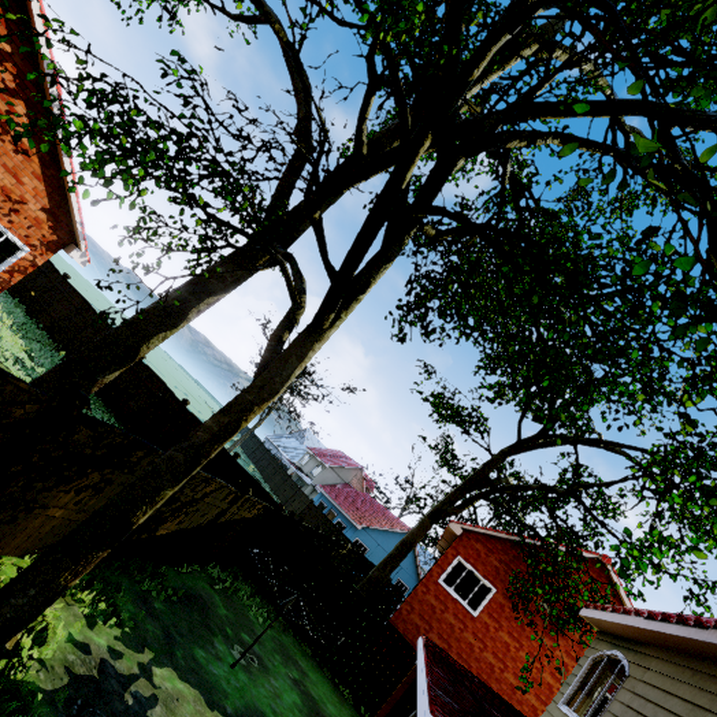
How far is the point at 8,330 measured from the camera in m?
15.8

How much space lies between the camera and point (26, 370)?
554 inches

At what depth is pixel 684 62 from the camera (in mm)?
2432

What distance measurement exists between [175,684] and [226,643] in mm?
2732

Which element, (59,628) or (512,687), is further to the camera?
(512,687)

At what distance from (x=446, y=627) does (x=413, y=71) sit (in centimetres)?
1883

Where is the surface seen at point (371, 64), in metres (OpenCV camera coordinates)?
(0.32, -6.58, 10.37)

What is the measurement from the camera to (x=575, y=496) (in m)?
12.5

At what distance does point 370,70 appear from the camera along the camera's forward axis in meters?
10.4

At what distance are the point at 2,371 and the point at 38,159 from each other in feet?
30.6

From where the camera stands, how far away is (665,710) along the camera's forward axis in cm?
624

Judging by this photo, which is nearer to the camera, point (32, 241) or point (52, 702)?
point (52, 702)

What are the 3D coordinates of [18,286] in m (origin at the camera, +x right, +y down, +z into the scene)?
(-16.29, -3.33, 21.87)

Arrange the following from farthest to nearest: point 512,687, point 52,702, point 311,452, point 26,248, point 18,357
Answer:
point 311,452 > point 512,687 > point 18,357 > point 26,248 > point 52,702

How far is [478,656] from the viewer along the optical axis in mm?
16617

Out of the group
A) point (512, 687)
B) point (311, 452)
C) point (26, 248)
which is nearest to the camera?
point (26, 248)

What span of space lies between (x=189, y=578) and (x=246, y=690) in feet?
10.8

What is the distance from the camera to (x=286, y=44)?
1023cm

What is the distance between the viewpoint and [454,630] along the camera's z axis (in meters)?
17.1

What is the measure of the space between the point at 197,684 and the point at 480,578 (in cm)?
1374

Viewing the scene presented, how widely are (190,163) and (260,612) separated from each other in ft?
38.7

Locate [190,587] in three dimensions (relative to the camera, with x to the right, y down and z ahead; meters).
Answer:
(-4.05, 5.60, 10.40)

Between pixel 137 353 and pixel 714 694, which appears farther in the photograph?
pixel 137 353
